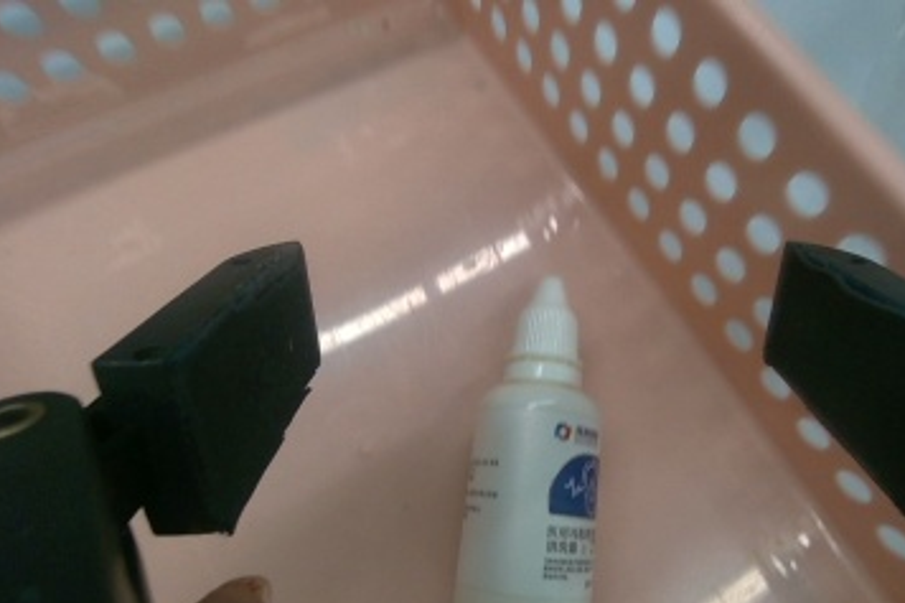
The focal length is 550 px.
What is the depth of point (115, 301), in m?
0.156
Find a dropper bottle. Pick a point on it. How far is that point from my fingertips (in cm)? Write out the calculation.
Where the fingertips would meet: pixel (538, 281), depth ~ 10.8 cm
Dropper bottle: pixel (542, 469), depth ~ 12.2 cm
Ahead = object depth - fingertip depth = 12.2 - 10.8 = 1.4 cm
Right of the fingertips ~ 0.2 cm
Down from the fingertips ~ 4.1 cm
Straight-line distance = sqrt(ahead**2 + right**2 + down**2) = sqrt(1.4**2 + 0.2**2 + 4.1**2) = 4.3 cm
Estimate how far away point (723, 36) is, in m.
0.104
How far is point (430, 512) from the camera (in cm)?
14.4
